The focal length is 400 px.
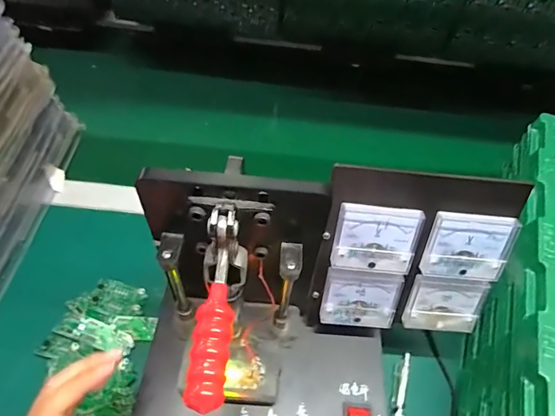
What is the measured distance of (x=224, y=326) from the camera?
212mm

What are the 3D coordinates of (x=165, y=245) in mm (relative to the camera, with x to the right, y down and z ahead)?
(-79, 27, 286)

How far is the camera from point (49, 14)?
2.437 ft

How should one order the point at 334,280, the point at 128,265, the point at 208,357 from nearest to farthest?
the point at 208,357, the point at 334,280, the point at 128,265

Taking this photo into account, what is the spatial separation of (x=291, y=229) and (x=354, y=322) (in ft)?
0.389

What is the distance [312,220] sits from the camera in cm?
30.0

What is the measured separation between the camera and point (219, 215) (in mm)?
222

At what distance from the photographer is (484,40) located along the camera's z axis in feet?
2.338

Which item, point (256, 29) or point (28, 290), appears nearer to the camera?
point (28, 290)

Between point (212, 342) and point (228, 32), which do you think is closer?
point (212, 342)

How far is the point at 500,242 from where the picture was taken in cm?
31.8

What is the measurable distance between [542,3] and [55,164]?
31.76 inches

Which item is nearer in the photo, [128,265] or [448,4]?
[128,265]

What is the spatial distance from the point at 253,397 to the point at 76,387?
0.455ft

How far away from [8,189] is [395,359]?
1.531 feet

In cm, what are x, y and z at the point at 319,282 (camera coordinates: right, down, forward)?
(3.8, 6.7, 35.9)

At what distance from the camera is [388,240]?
1.057 feet

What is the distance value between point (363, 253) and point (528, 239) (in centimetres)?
17.9

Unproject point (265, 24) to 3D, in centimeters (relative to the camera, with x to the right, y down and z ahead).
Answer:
(-2.1, -33.7, 73.4)

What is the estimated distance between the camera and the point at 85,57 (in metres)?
0.690

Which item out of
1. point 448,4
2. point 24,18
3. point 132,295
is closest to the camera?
point 132,295

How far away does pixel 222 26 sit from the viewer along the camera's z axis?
0.745 meters

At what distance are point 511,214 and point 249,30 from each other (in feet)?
1.952
